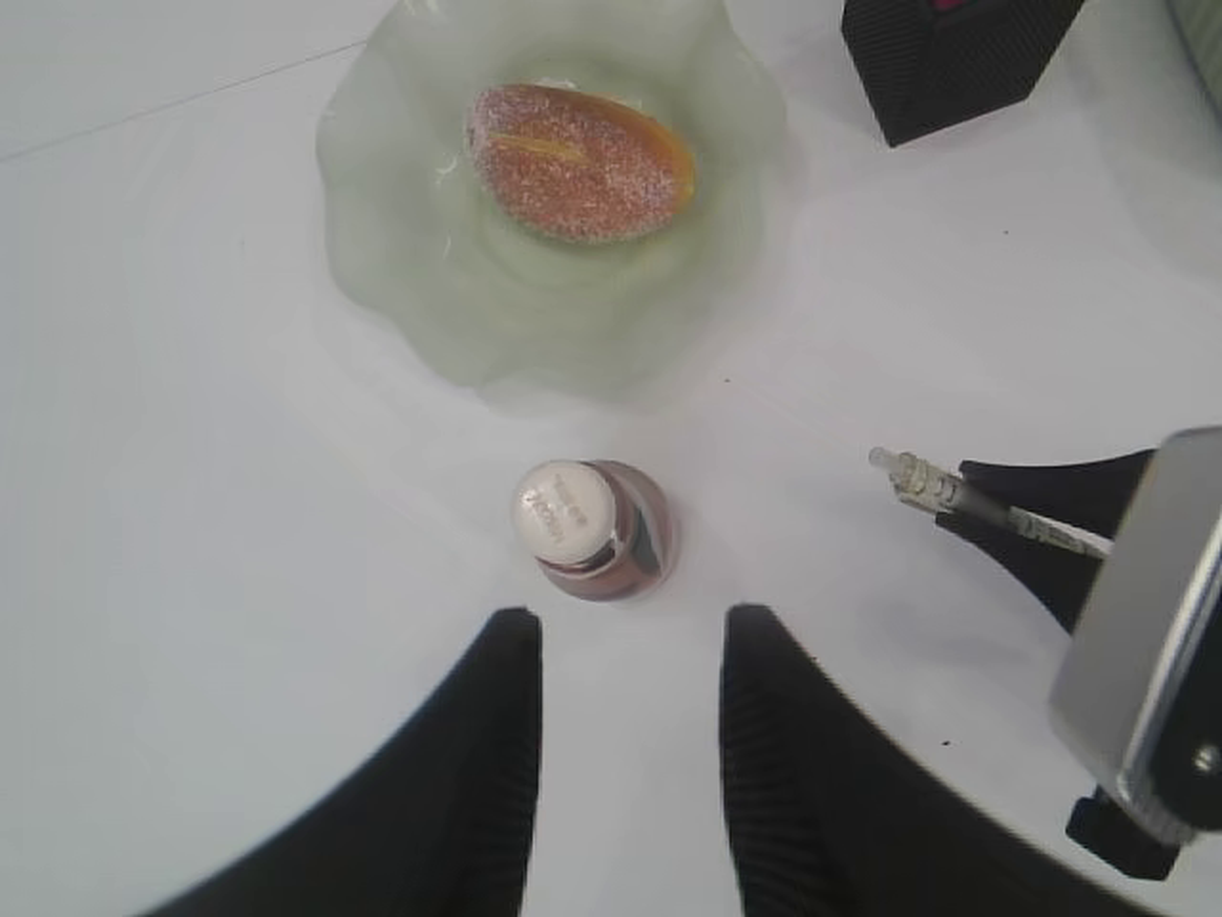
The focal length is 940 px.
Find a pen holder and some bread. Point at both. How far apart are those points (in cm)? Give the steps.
Pen holder: at (940, 62), depth ≈ 39.8 cm
Bread: at (575, 163), depth ≈ 42.0 cm
Gap across the image ≈ 15.8 cm
Depth gap = 42.0 - 39.8 = 2.2 cm
Distance = √(gap across the image² + depth gap²) = √(15.8² + 2.2²) = 16.0 cm
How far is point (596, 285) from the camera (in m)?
0.470
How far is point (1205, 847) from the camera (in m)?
0.396
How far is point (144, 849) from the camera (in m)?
0.454
